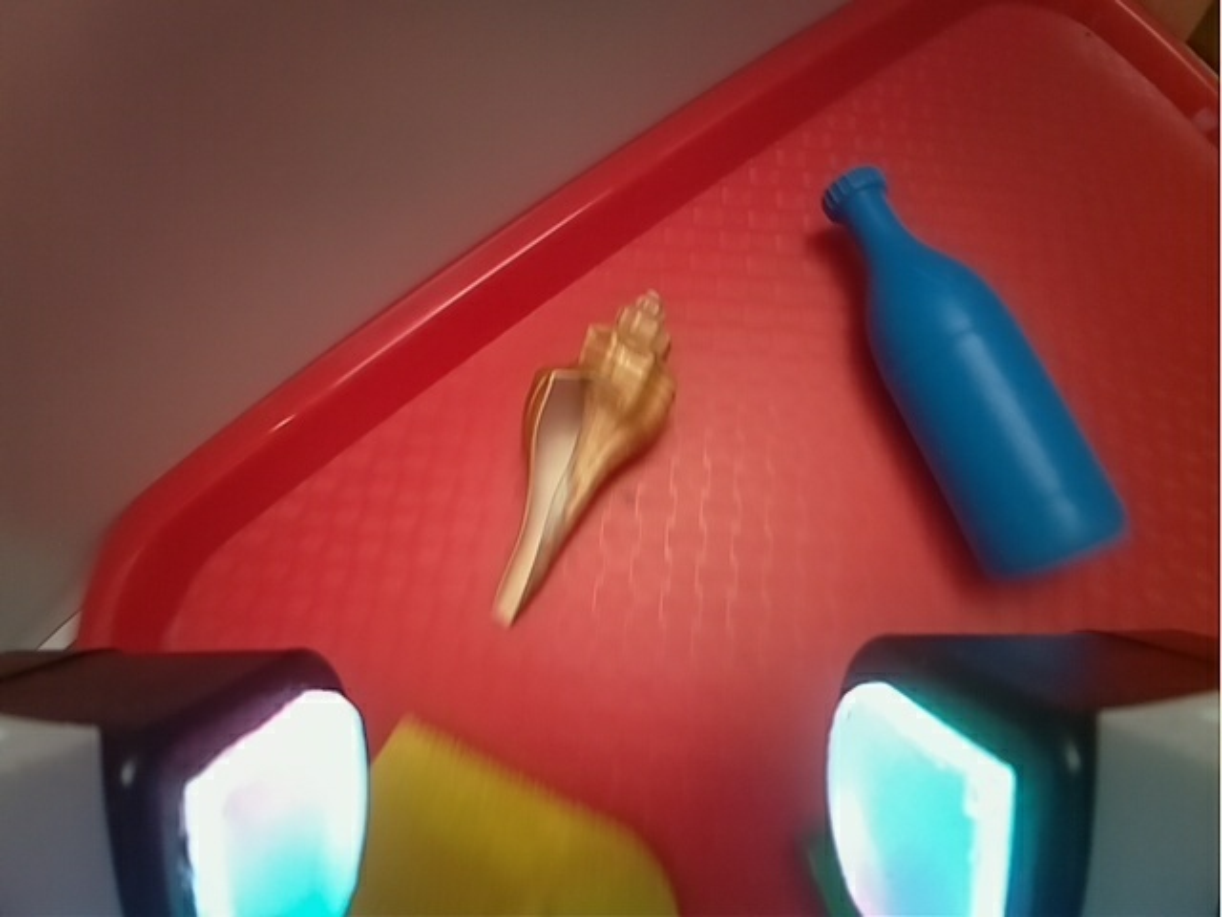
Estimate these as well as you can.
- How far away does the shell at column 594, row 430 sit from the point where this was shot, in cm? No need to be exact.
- Close to 15 cm.
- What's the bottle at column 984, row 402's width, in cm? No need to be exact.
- Something like 3 cm.
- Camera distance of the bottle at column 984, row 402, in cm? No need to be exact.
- Its depth is about 14 cm.
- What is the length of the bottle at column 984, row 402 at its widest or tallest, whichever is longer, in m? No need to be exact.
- 0.11 m end to end.
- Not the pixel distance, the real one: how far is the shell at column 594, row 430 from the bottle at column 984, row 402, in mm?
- It's about 89 mm.
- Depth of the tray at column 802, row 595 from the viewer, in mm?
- Maybe 159 mm.
